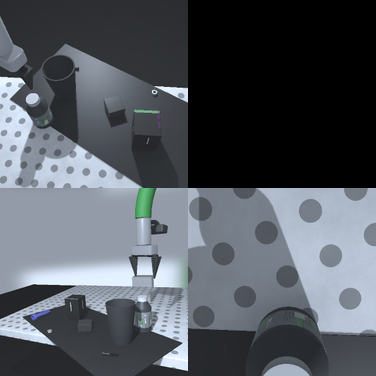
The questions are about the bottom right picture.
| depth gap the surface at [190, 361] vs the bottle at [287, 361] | 10.9 cm. |
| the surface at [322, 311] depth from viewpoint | 30.1 cm. |
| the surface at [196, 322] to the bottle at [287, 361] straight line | 13.1 cm. |
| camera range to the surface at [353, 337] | 30.0 cm. |
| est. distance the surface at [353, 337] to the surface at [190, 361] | 13.8 cm. |
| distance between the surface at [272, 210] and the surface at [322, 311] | 8.9 cm. |
